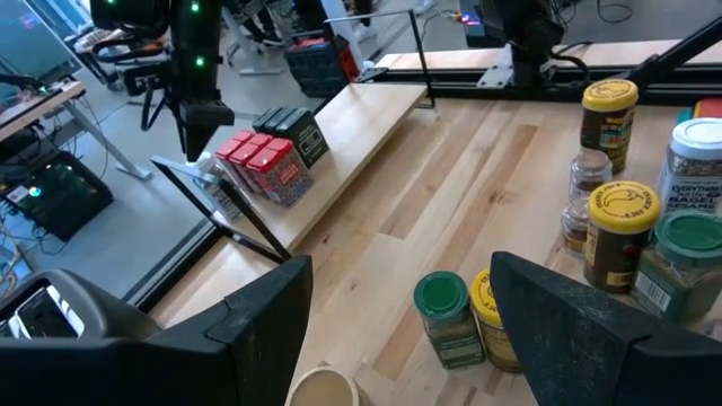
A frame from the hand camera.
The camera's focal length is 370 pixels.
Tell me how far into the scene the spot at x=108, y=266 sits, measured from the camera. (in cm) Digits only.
226.0

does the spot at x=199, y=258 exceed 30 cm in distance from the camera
Yes.

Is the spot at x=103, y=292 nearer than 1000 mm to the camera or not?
Yes.

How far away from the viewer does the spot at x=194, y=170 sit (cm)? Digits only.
44.2

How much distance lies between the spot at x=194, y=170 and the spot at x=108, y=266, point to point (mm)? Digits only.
2325

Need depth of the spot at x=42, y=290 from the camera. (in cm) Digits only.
41.3

